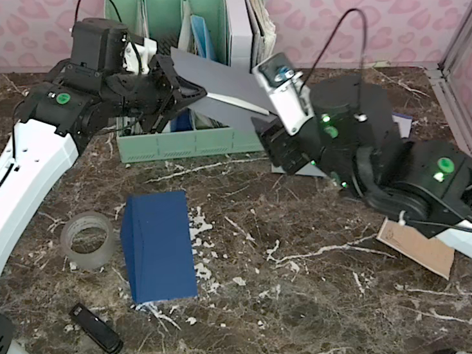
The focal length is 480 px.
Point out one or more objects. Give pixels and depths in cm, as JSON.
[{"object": "dark blue envelope", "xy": [159, 255], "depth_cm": 92.0}, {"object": "stack of papers right slot", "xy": [262, 24], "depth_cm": 94.6}, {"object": "clear tape roll", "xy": [85, 219], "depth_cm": 93.2}, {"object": "white folder in organizer", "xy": [238, 20], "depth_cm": 95.0}]
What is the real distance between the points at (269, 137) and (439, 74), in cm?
88.7
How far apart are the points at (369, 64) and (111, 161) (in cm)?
70.9
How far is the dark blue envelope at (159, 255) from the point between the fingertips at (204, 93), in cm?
36.4
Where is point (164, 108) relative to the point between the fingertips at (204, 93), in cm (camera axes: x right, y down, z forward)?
-5.8, 2.4, -6.6
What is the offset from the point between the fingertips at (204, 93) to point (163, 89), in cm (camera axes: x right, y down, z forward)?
-5.9, -0.2, -8.4
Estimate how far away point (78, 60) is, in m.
0.578
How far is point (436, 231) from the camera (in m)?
0.452
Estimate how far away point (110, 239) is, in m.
0.892
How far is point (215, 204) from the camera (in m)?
0.991
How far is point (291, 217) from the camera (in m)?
0.968
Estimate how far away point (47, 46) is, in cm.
122.3
